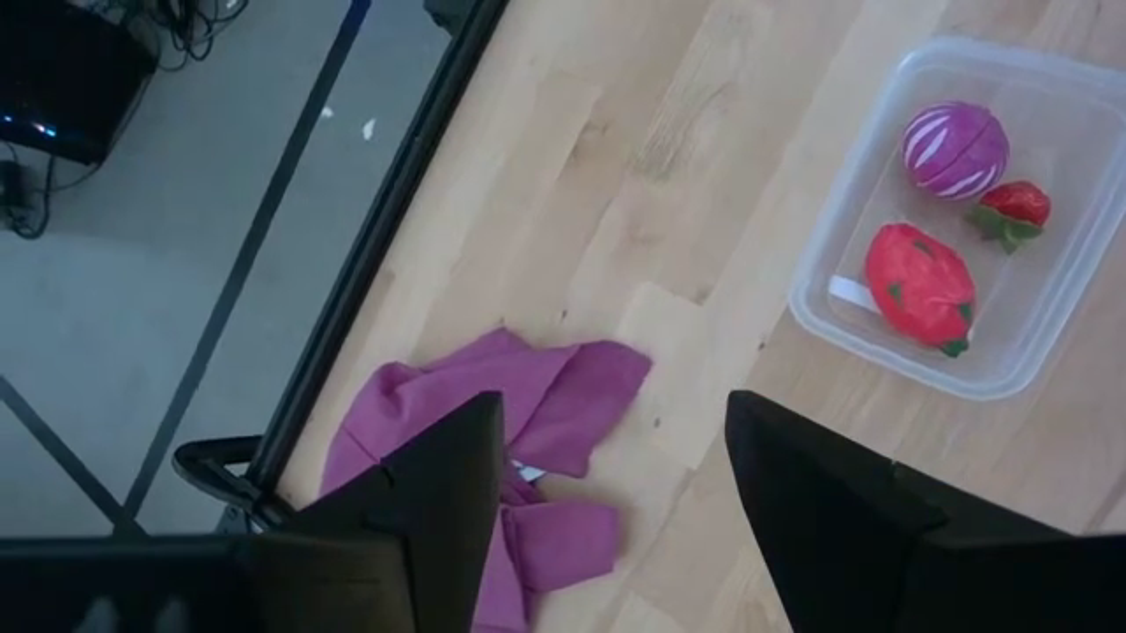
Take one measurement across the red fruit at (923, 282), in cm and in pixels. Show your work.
Actual size ≈ 5.1 cm
Edge pixels: (900, 333), (942, 244)
Size in pixels = √((942 - 900)² + (333 - 244)²) = 98 px
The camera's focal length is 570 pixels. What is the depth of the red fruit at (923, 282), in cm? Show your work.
Depth = focal length × actual size / size in pixels = 570 × 5.1 / 98 = 29.7 cm
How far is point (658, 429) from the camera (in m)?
0.39
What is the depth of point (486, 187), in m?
0.45
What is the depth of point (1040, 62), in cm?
28.5
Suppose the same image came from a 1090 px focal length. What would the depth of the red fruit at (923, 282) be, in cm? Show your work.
Depth = focal length × actual size / size in pixels = 1090 × 5.1 / 98 = 56.7 cm
